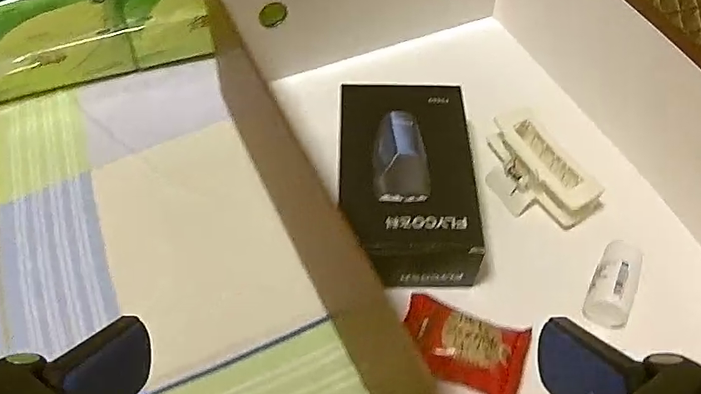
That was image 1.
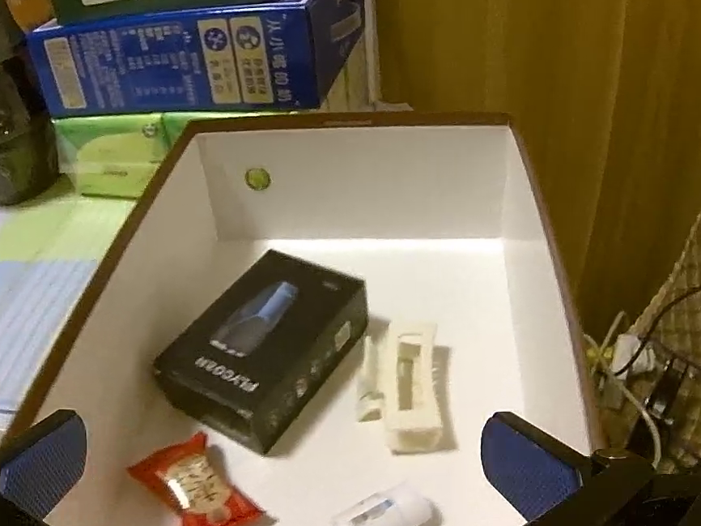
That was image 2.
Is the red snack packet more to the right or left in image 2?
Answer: Left
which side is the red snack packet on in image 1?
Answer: Right
